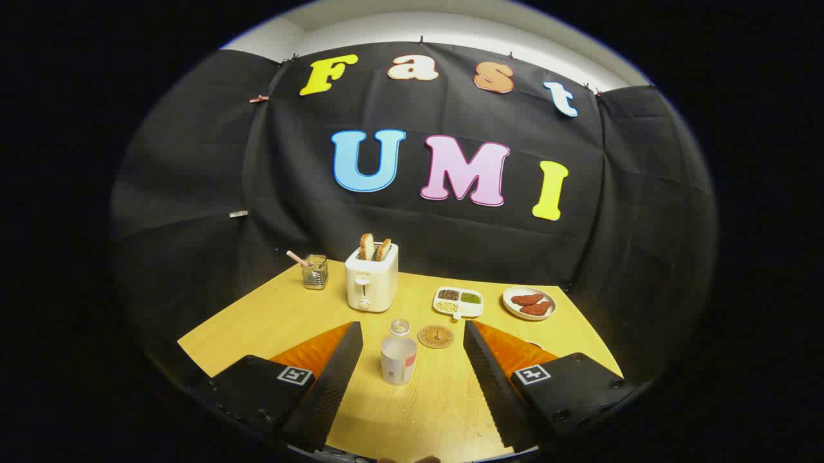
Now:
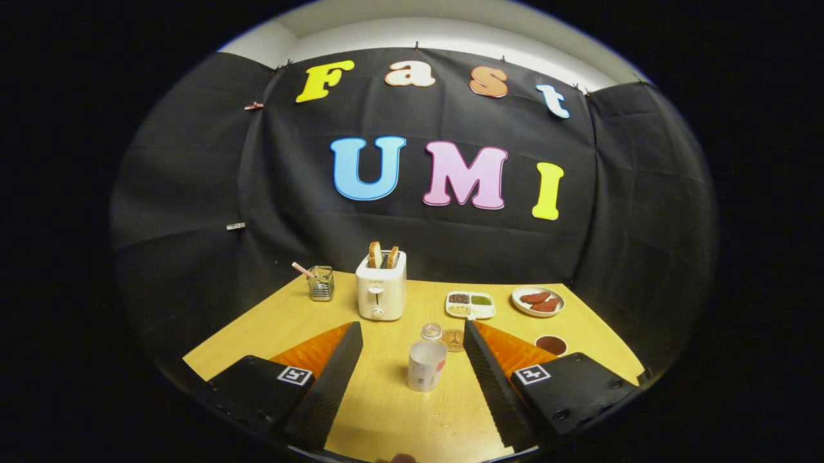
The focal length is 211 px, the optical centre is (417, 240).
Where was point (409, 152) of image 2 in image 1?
[408, 146]
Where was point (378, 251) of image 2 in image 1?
[370, 242]
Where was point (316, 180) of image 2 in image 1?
[317, 171]
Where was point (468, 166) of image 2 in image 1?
[468, 161]
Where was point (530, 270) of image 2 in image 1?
[528, 270]
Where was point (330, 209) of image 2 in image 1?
[329, 199]
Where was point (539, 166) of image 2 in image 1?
[543, 164]
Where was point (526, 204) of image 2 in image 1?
[527, 203]
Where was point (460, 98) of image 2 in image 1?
[464, 92]
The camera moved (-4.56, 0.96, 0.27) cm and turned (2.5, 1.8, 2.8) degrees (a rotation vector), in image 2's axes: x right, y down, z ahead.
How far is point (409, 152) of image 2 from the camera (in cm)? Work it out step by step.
In image 1: (408, 146)
Lens distortion: too large to triangulate
Depth ~ 79.3 cm
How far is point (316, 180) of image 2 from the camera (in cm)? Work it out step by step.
In image 1: (317, 171)
Lens distortion: too large to triangulate
Depth ~ 78.8 cm
